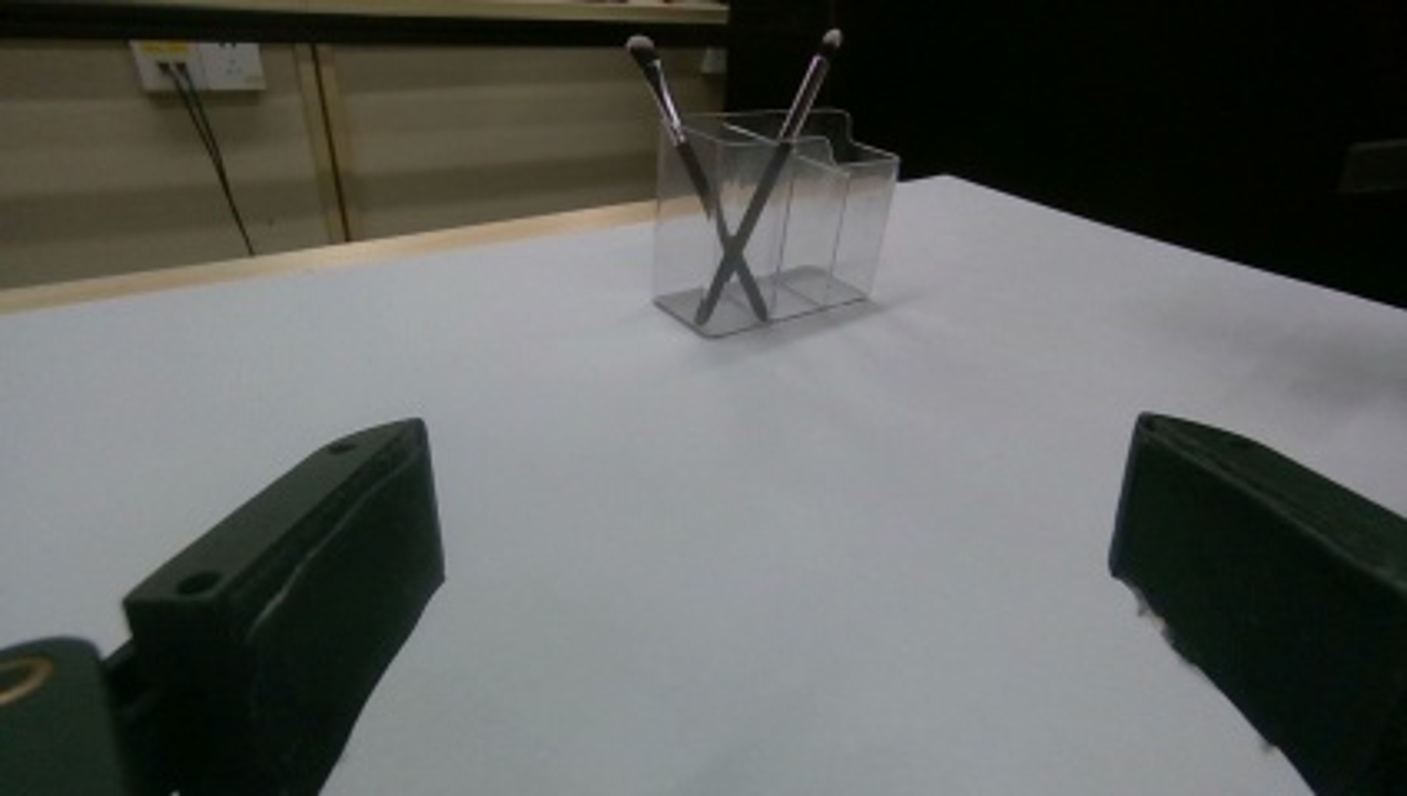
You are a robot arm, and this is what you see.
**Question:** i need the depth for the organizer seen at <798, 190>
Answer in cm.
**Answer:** 35.8 centimeters

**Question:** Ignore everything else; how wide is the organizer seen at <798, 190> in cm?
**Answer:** 13.1 centimeters

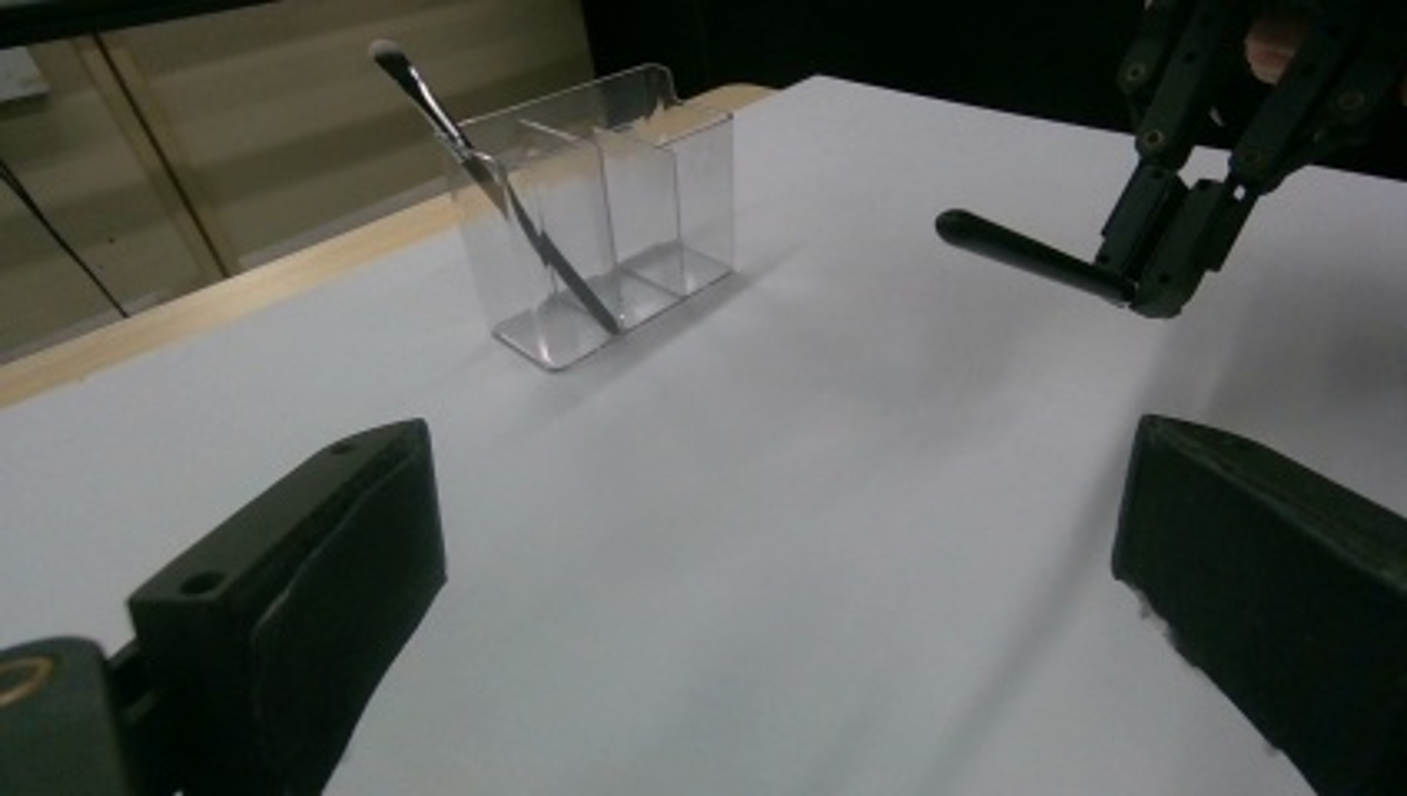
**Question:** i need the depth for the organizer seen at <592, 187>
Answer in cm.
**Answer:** 29.9 centimeters

